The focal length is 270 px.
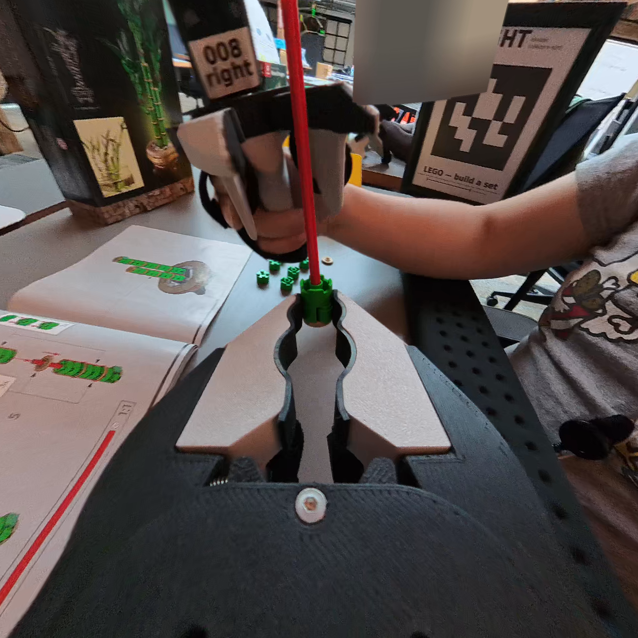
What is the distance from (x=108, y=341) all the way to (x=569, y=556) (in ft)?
1.151

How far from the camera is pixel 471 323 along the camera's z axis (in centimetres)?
30.6

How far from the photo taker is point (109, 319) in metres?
0.252

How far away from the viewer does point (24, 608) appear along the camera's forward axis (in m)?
0.125

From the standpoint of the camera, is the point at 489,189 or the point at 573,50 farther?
the point at 489,189

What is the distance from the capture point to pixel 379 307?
336mm

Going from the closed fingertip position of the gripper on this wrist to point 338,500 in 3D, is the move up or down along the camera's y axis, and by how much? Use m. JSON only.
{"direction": "down", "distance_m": 0.049}

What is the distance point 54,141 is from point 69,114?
0.040 metres

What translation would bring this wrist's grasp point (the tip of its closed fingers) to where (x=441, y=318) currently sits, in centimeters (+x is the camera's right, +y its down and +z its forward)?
(14.1, 1.3, 15.3)

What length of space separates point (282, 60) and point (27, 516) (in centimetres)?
304.8

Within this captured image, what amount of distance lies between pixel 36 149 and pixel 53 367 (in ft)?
11.113

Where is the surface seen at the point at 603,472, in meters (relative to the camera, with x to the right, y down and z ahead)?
(0.235, 0.126, 0.221)

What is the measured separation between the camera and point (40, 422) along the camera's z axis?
0.180 metres

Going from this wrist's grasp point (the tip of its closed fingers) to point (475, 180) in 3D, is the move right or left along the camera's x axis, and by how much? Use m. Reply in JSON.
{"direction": "right", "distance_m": 0.337}

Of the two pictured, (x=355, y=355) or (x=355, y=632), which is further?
(x=355, y=355)

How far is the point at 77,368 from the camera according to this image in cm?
20.4

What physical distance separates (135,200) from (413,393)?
482mm

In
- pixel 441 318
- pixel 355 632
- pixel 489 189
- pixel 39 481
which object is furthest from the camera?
pixel 489 189

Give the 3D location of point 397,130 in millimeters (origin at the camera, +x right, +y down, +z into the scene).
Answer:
(240, -577, 821)

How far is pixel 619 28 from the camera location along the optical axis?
4581 millimetres

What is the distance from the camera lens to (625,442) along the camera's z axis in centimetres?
20.7

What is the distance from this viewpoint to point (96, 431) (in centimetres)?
18.1

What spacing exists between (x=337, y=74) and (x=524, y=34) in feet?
13.106

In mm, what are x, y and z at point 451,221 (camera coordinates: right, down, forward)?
(147, -109, 298)

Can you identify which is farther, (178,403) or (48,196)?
(48,196)

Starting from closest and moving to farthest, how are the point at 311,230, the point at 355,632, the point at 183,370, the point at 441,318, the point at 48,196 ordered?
1. the point at 355,632
2. the point at 311,230
3. the point at 183,370
4. the point at 441,318
5. the point at 48,196

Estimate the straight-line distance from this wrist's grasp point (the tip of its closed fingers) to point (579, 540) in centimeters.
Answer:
21.8
